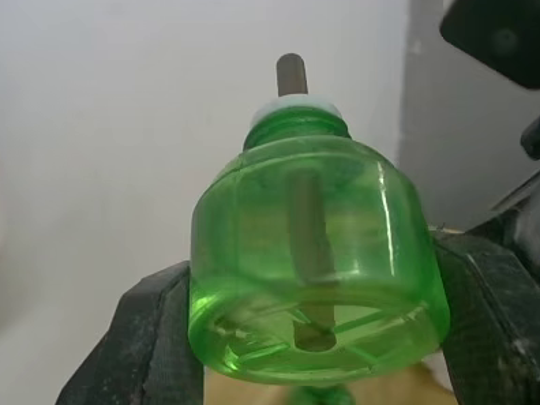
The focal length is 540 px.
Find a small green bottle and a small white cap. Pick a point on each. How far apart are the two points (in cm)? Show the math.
Small green bottle: pixel (318, 291), depth ~ 7.9 cm
Small white cap: pixel (291, 100), depth ~ 11.4 cm
Difference across the image ~ 3.7 cm
Depth difference = 11.4 - 7.9 = 3.5 cm
Distance = sqrt(difference across the image**2 + depth difference**2) = sqrt(3.7**2 + 3.5**2) = 5.1 cm
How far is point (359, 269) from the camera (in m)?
0.080
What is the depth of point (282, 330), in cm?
8.7
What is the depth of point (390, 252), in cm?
8.3
